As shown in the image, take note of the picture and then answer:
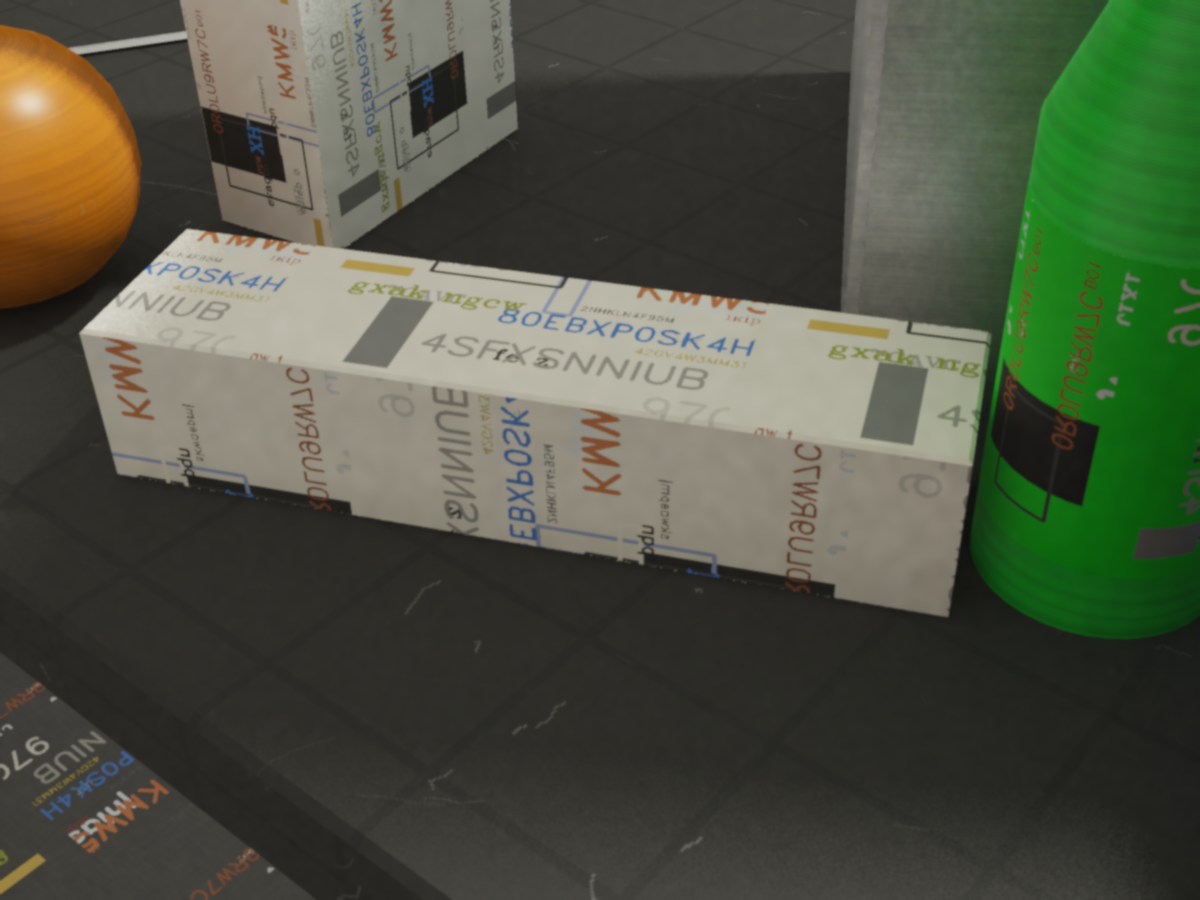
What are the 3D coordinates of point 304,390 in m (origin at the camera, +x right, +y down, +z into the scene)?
(-0.058, -0.012, 0.296)

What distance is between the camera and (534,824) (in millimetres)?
248

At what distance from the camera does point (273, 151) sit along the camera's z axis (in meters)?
0.393

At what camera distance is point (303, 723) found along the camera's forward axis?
10.54 inches

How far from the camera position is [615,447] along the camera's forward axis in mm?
283

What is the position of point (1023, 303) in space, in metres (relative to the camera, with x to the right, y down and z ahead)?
(0.073, -0.025, 0.259)

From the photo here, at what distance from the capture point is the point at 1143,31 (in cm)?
22.6

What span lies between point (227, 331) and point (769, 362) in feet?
0.357

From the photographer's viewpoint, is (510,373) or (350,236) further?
(350,236)

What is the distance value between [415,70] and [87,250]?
4.02 inches

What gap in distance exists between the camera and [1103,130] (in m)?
0.231

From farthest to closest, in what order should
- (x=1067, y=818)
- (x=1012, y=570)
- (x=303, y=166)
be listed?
(x=303, y=166) → (x=1012, y=570) → (x=1067, y=818)

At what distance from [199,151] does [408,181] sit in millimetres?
78

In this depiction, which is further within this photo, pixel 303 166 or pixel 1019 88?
pixel 303 166

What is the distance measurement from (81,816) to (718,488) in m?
1.137

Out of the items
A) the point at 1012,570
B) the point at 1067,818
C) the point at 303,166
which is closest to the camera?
the point at 1067,818

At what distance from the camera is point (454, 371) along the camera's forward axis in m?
0.289

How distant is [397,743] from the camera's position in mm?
263

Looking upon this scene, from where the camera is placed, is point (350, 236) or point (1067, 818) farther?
point (350, 236)

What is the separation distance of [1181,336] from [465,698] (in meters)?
0.137

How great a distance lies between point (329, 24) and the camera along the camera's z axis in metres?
0.372

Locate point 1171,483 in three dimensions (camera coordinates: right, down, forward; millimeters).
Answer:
(98, 6, 258)

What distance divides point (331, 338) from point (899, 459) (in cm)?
11.4
